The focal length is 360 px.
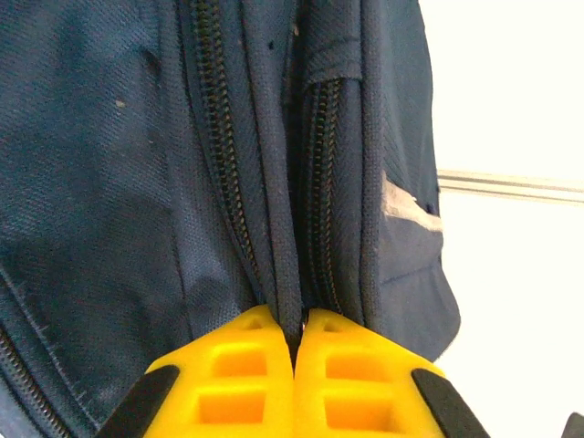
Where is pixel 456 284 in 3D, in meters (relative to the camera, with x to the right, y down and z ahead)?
(0.307, 0.124, 0.658)

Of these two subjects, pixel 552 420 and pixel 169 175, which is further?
pixel 552 420

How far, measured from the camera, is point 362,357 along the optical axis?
0.070m

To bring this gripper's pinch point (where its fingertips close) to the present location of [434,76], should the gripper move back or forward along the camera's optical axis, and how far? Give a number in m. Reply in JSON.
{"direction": "forward", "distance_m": 0.432}

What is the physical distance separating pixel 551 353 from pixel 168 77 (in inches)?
27.44

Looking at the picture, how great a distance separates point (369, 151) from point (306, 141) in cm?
1.4

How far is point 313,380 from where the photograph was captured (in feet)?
0.199

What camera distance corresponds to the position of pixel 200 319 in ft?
0.318

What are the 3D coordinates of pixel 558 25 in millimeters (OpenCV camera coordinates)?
(303, -217, 400)

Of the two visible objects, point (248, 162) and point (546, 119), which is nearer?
point (248, 162)

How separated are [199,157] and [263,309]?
40 millimetres

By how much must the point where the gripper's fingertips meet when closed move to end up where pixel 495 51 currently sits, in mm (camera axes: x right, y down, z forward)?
(263, -244, 361)

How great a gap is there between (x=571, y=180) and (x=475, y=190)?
15.4cm

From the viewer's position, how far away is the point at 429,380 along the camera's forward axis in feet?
0.198

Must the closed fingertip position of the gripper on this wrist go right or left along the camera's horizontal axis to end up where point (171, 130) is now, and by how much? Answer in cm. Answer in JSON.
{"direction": "left", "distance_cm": 2.9}

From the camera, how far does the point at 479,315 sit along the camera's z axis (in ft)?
2.040

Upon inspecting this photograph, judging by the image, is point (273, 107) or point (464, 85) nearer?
point (273, 107)

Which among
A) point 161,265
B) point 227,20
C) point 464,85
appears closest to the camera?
point 227,20

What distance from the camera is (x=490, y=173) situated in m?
0.694

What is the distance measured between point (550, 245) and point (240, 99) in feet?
2.391

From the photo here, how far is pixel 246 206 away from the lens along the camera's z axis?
0.079 m

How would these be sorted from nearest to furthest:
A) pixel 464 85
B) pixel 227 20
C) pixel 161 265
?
pixel 227 20
pixel 161 265
pixel 464 85

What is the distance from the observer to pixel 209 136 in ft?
0.257

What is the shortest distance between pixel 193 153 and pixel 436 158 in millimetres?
707

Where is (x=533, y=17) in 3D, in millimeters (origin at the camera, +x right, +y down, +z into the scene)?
(276, -227, 403)

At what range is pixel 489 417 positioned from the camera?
555mm

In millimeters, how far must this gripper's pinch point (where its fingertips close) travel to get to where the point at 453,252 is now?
668
